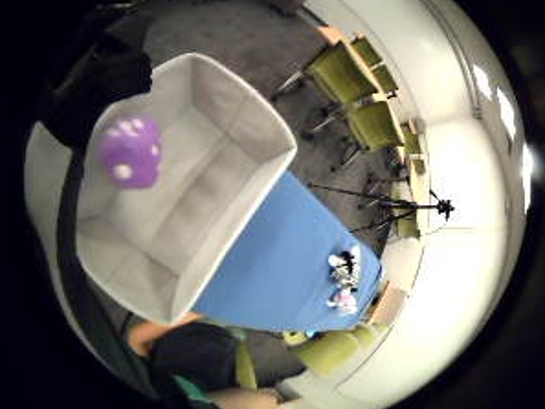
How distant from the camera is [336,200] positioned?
133.4cm

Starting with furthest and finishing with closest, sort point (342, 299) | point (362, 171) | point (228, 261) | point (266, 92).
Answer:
point (362, 171) > point (266, 92) > point (342, 299) > point (228, 261)

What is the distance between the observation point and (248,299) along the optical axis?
0.310 m

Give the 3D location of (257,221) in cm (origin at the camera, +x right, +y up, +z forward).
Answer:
(-3.4, -3.8, 31.7)

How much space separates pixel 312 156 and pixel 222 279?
1.222 m

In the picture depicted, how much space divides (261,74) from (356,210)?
5.783 ft

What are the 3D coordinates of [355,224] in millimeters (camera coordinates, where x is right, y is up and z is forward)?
(947, -239, 1438)

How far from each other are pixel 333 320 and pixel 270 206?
57.8 centimetres

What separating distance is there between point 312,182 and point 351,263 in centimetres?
91.9

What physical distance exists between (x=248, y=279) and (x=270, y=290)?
75 mm

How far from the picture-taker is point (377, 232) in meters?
1.642

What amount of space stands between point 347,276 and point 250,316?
0.329 metres

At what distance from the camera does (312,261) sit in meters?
0.383

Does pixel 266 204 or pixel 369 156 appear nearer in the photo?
pixel 266 204

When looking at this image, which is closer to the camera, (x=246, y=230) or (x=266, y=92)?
(x=246, y=230)

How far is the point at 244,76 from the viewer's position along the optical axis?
0.939 meters

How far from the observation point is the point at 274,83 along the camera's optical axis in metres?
1.035

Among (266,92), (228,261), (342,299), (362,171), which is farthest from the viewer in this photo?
(362,171)

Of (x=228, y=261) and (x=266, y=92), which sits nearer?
(x=228, y=261)

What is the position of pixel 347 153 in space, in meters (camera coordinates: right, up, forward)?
(0.844, 0.572, 1.369)

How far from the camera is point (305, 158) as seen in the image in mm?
1193

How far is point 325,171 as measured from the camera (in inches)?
50.06

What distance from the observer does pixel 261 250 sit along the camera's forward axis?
0.322m
